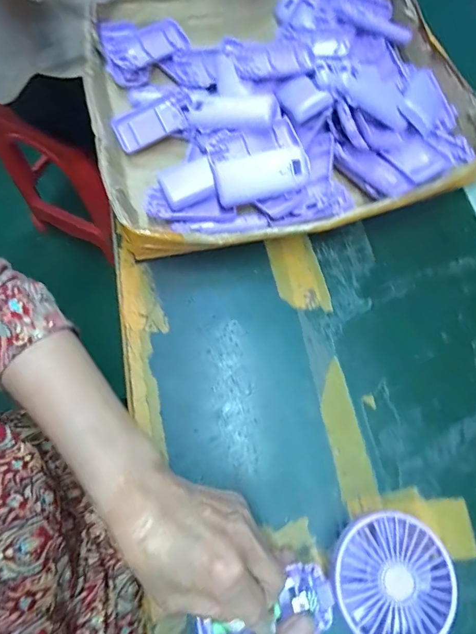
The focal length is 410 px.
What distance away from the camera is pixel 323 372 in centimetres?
38.7

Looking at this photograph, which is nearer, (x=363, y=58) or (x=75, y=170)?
(x=363, y=58)

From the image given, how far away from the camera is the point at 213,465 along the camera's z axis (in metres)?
0.357

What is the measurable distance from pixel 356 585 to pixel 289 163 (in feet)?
1.175

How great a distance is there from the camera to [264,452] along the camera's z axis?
36.3 centimetres

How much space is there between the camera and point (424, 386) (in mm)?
381

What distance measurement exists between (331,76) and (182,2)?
280 millimetres

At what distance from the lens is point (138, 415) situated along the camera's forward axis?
37.2 centimetres

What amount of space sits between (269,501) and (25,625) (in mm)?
186

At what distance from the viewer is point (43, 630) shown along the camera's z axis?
0.238m

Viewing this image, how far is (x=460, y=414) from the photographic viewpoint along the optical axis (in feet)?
1.219

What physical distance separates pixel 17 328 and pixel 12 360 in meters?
0.022

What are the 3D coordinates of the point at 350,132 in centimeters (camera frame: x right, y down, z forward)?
(12.0, -19.6, 43.0)

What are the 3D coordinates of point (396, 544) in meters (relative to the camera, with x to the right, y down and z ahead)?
(0.115, 0.165, 0.295)

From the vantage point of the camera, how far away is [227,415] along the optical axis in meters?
0.374

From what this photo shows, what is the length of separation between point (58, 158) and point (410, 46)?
33.81 inches

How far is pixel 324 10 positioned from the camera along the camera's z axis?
521 millimetres

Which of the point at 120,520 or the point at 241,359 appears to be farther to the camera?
the point at 241,359

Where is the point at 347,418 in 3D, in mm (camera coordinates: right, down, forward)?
(100, 92, 371)

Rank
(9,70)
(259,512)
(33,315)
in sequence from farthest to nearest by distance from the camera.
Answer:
(9,70) → (259,512) → (33,315)

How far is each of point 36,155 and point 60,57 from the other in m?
0.502

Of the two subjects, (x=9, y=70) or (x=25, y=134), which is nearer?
(x=9, y=70)

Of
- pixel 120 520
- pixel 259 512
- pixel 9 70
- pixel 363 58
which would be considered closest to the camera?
pixel 120 520
